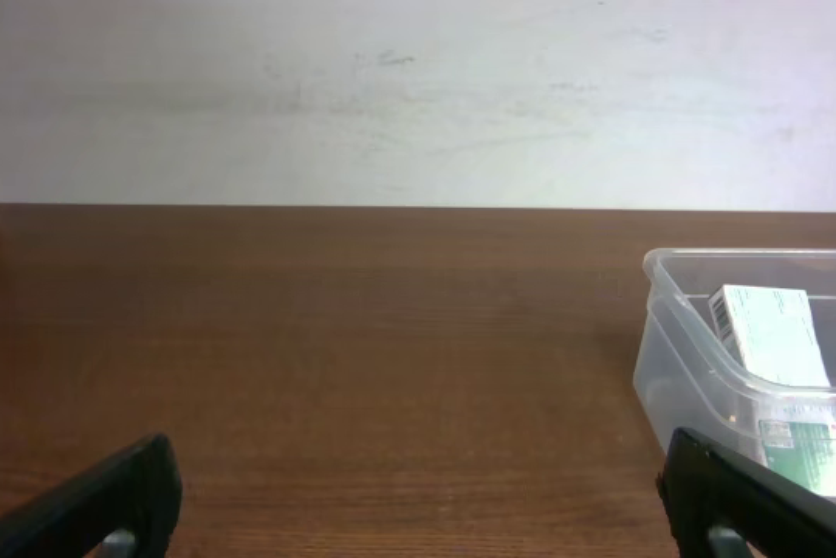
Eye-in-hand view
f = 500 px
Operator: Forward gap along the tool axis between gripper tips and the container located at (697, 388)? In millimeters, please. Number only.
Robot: 129
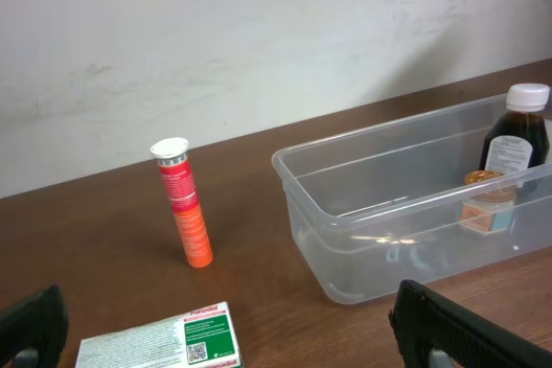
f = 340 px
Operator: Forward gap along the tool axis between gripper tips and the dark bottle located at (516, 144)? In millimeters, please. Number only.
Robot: 256
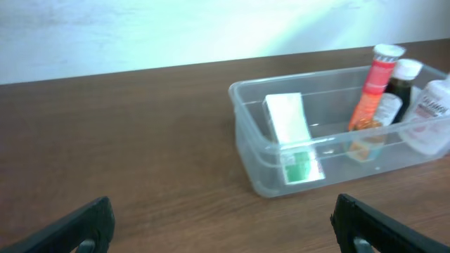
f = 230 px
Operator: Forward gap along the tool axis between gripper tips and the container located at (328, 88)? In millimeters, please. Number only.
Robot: 272
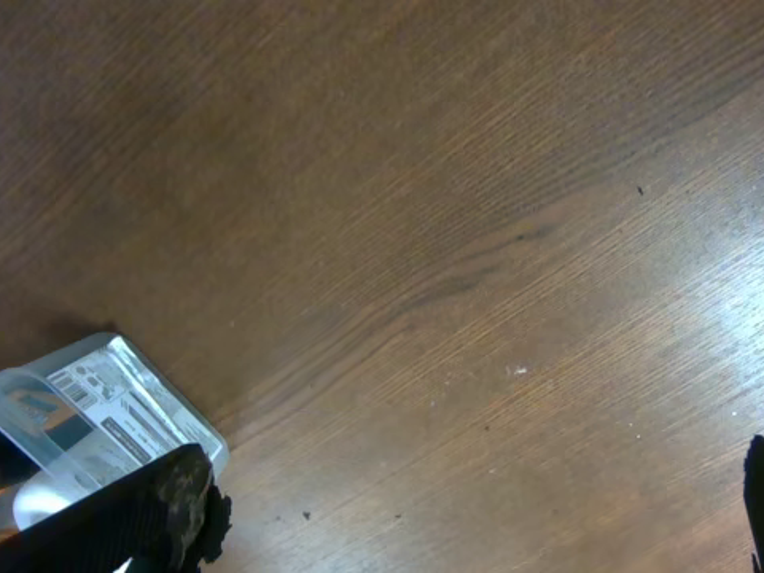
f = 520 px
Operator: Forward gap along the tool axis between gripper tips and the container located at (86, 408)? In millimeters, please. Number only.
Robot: 134
